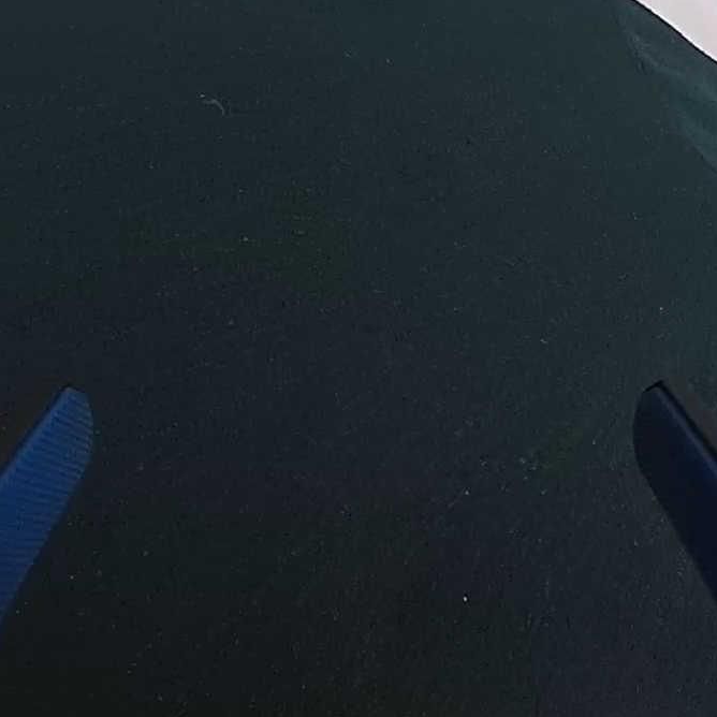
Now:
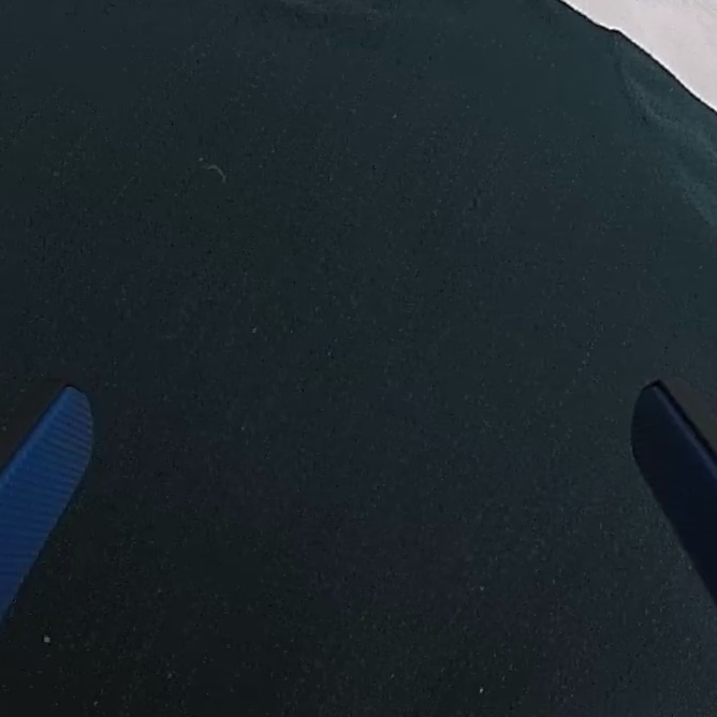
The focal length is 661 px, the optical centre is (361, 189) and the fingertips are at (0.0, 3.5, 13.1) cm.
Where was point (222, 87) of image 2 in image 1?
[223, 36]
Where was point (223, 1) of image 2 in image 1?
out of view
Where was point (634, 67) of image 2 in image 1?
[634, 20]
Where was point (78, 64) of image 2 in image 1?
[91, 20]
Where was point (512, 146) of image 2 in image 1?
[504, 87]
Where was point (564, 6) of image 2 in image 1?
out of view
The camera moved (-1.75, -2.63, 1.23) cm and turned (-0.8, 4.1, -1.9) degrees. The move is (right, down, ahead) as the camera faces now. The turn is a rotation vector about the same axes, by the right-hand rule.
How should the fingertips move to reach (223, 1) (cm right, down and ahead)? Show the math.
Same point in image 1: out of view, so can't triangulate
Depth ~ 23.3 cm
Right of the camera ~ -5.1 cm
Down from the camera ~ -6.9 cm
From the fingertips = (right, down, depth) - fingertips = (-5.1, -6.9, 23.3) - (0.0, 3.5, 13.1) = (-5.1, -10.4, 10.2) cm
Would closing now pinch that exact spot? no
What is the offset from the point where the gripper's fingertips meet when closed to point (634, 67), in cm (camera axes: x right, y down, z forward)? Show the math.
Same point in image 1: (634, 20)
Lens distortion: too large to triangulate
Depth ~ 32.9 cm
Right of the camera ~ 14.7 cm
Down from the camera ~ -6.6 cm
From the fingertips = (right, down, depth) - fingertips = (14.7, -6.6, 32.9) - (0.0, 3.5, 13.1) = (14.7, -10.1, 19.8) cm
Would closing now pinch that exact spot? no
